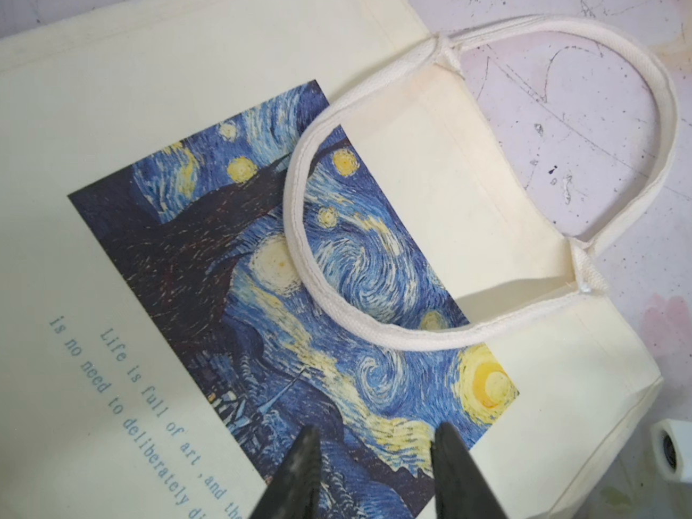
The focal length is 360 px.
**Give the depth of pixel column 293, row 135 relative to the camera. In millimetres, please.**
215 millimetres

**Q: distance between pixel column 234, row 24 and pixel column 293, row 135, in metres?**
0.084 metres

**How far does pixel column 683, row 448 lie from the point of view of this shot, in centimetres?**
18.9 centimetres

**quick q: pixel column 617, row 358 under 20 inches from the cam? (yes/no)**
yes

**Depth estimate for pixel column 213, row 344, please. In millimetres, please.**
186 millimetres

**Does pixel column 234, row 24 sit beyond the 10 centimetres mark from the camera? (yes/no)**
yes

